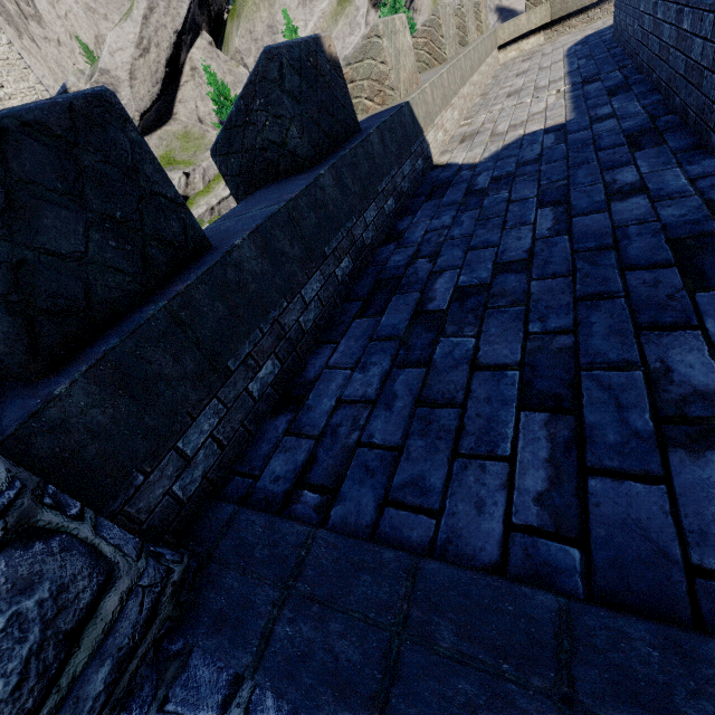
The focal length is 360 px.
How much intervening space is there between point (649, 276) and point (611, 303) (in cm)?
36

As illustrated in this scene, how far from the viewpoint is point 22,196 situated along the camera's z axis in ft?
5.43

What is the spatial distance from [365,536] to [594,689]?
2.98ft

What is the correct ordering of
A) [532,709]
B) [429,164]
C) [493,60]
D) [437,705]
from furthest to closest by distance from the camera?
[493,60] → [429,164] → [437,705] → [532,709]

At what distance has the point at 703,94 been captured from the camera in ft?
10.6

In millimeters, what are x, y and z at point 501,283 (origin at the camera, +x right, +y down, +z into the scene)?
(1129, -584, 2812)

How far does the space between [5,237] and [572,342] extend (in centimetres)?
292

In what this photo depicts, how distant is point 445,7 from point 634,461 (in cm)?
1030

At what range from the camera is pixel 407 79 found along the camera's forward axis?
19.1 feet

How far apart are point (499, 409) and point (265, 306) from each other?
172cm

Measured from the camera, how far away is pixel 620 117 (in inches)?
178

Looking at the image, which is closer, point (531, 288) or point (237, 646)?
point (237, 646)

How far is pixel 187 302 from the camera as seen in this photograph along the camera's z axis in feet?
6.76

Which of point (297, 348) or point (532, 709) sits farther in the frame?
point (297, 348)

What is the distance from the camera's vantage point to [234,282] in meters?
2.36

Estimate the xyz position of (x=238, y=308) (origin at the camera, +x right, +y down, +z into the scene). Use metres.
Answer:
(-0.79, -0.32, 2.38)

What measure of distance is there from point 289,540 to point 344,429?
71 centimetres

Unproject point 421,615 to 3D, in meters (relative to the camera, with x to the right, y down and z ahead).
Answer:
(0.24, 0.96, 1.33)

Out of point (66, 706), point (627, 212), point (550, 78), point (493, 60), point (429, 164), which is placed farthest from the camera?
point (493, 60)

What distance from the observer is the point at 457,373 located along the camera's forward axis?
2232mm

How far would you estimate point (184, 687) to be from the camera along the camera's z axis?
1.44 m

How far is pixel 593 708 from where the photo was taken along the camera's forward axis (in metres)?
1.02

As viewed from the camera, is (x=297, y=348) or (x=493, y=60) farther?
(x=493, y=60)
